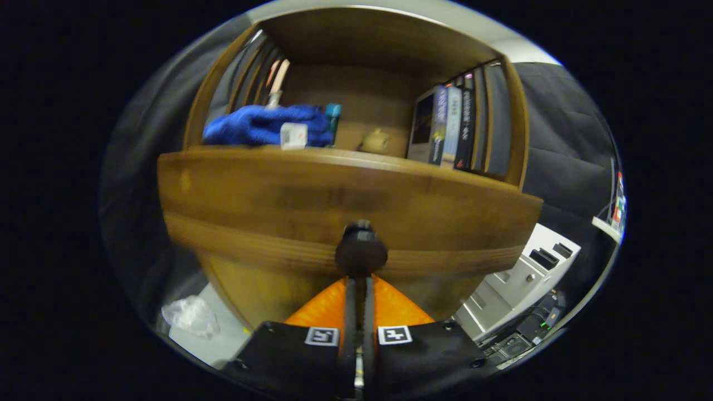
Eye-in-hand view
Is the gap between the camera and the spot at (484, 128) smaller than 20 inches? Reply YES or NO.

YES

Is the gap between the camera and the spot at (340, 99) smaller than 10 inches? Reply YES or NO.

NO

Is the gap between the camera and the spot at (381, 151) smaller than 9 inches? Reply YES or NO.

NO

Is the gap between the camera and the spot at (390, 89) smaller than 10 inches? Reply YES or NO.

NO

Is the gap between the camera and the spot at (415, 114) smaller than 40 inches? Reply YES or NO.

YES

Is the gap between the camera and the spot at (406, 78) smaller than 9 inches? Reply YES or NO.

NO

Where along the depth axis is the spot at (262, 94), counting from the camera? In inches, please. Answer in a sentence.

The spot at (262, 94) has a depth from the camera of 13.8 inches.

Estimate the true distance between the spot at (390, 89) and the spot at (381, 151). In inches, please. Answer in a sentence.

In the real scene, the spot at (390, 89) and the spot at (381, 151) are separated by 11.4 inches, point to point.

